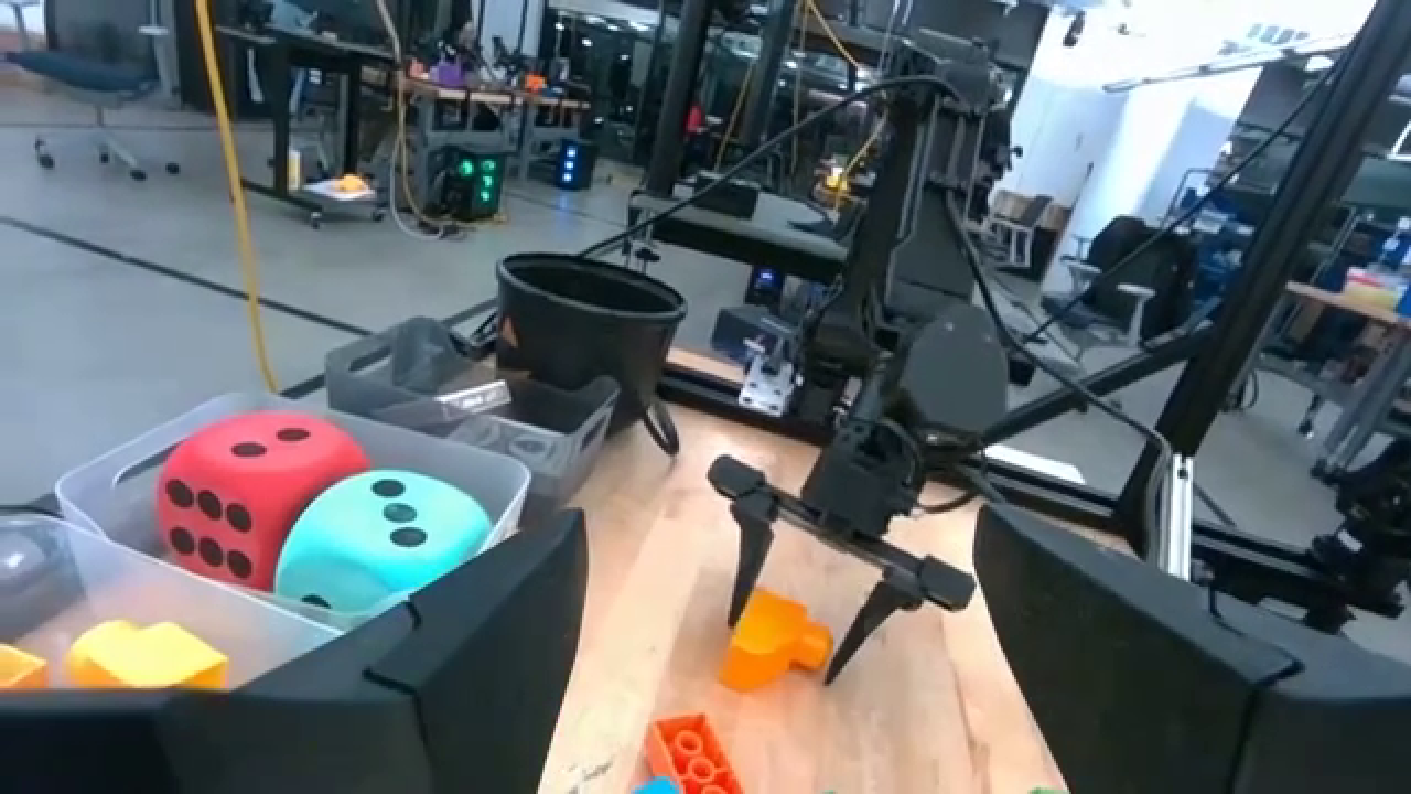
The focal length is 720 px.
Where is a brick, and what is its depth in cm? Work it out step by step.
Position in the image: (777, 636)
Edges: (763, 687), (797, 601)
Size in pixels = sqrt((797 - 763)**2 + (687 - 601)**2) = 92 px
True size ~ 5.8 cm
Depth = focal length * true size / size in pixels = 720 * 5.8 / 92 = 45.4 cm
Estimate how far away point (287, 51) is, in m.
3.66
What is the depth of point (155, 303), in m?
2.54
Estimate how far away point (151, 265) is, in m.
2.83
